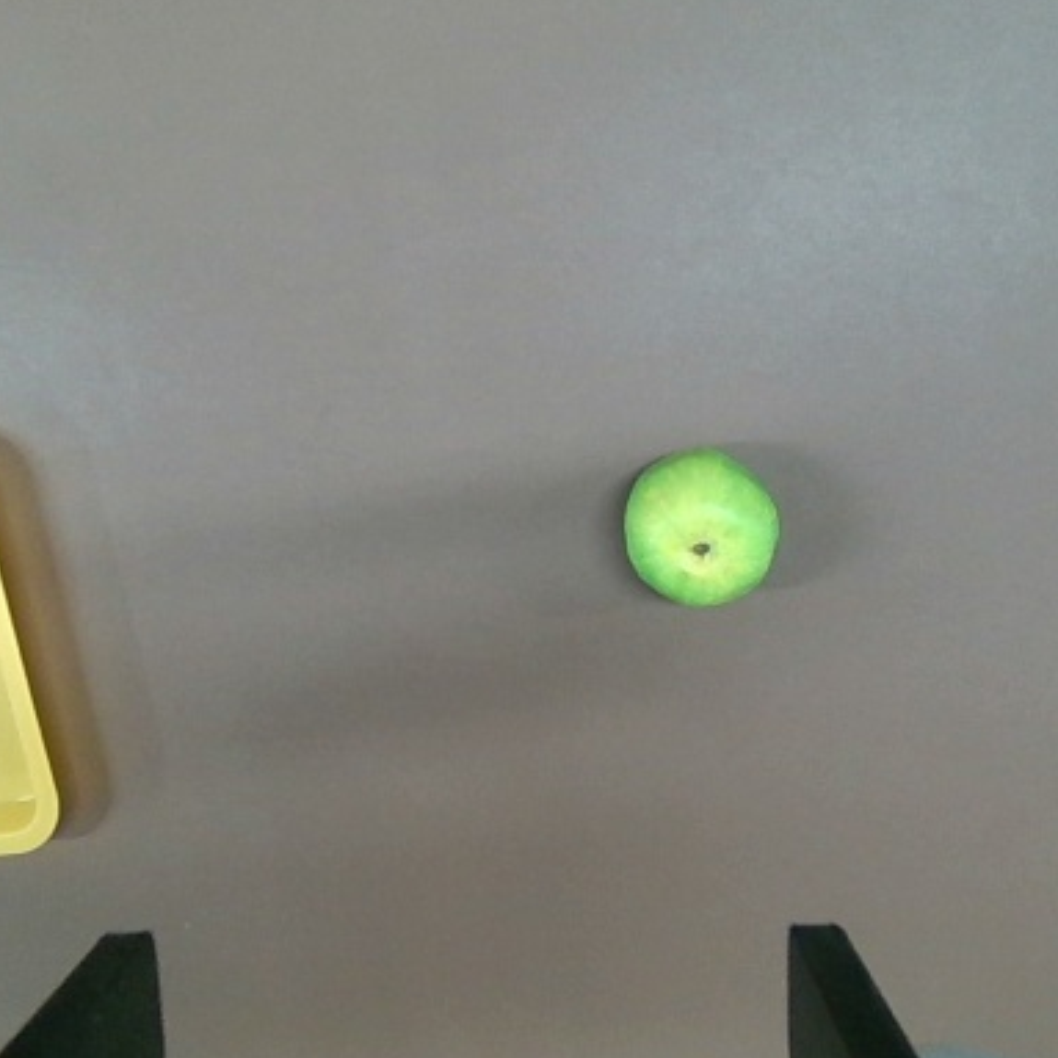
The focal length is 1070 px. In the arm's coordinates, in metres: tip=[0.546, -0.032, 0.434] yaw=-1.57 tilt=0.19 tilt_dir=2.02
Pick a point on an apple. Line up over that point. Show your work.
Apple: pixel (700, 520)
Spot straight below the gripper: (647, 531)
Error right in the picture: about 0.025 m
Error up in the picture: about 0.007 m
Picture right, in the arm's axes = (cos(yaw), sin(yaw)) = (cos(-1.57), sin(-1.57)) = (0.001, -1.000)
Picture up, in the arm's axes = (-sin(yaw), cos(yaw)) = (1.000, 0.001)
Move = error right * picture right + error up * picture up = 0.025 * (0.001, -1.000) + 0.007 * (1.000, 0.001) = (0.007, -0.025) m
Target = tip + move = (0.546, -0.032) + (0.007, -0.025) = (0.553, -0.057) m
Length of the move = sqrt(0.007^2 + (-0.025)^2) = 0.026 m
Lined up before moving (within 0.02 m)? 0.026 >= 0.02, so no
